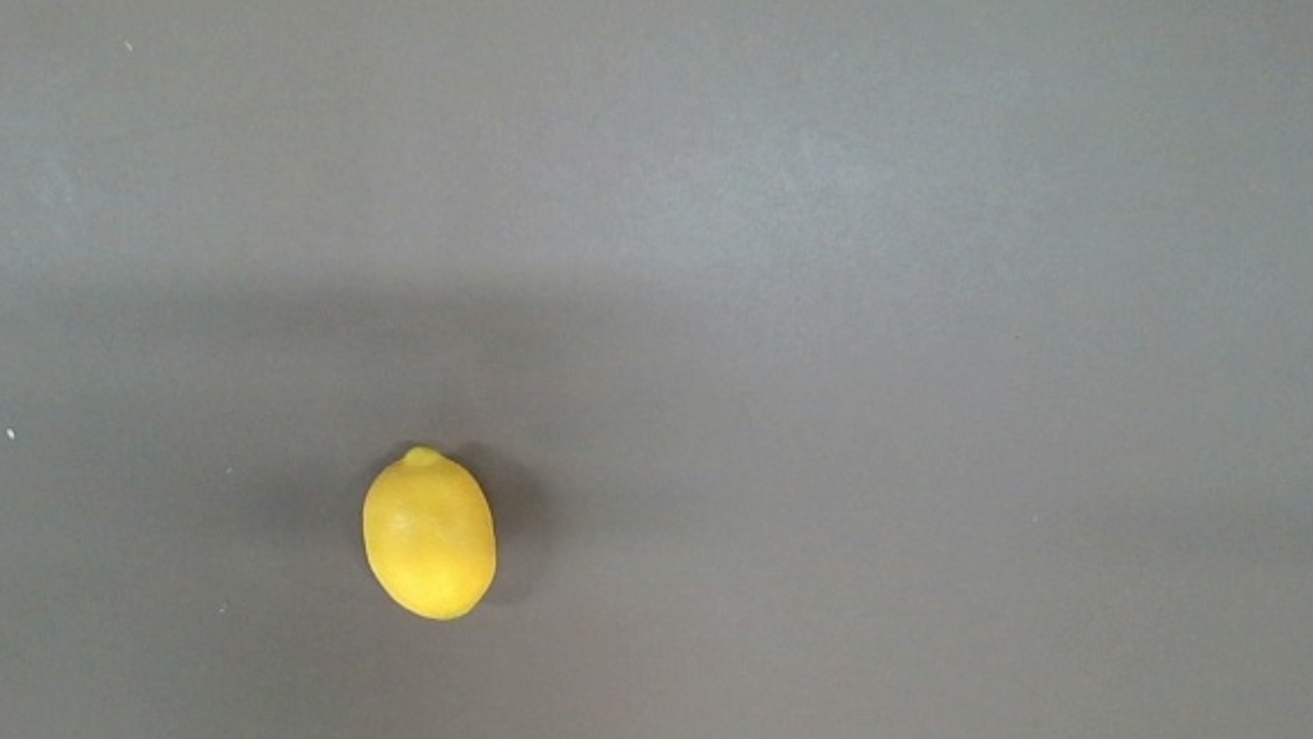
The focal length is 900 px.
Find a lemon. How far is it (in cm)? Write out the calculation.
Position in the image: (427, 517)
Edge pixels: (375, 479), (484, 589)
Size in pixels = √((484 − 375)² + (589 − 479)²) = 155 px
True size ≈ 7.8 cm
Distance from the camera = focal length × true size / size in pixels = 900 × 7.8 / 155 = 45.3 cm
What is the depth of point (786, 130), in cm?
44.5
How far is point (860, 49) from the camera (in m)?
0.435
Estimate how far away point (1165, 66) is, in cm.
43.5
